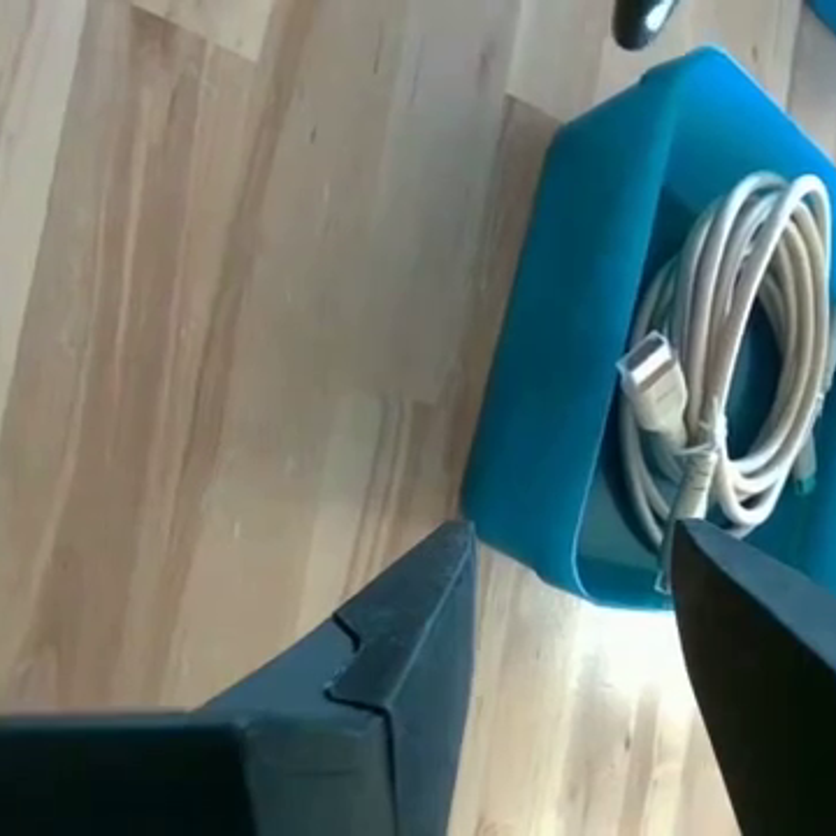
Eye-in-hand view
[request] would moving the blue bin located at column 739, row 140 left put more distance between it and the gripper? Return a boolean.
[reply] False
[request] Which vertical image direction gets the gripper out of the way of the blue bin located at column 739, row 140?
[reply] Down
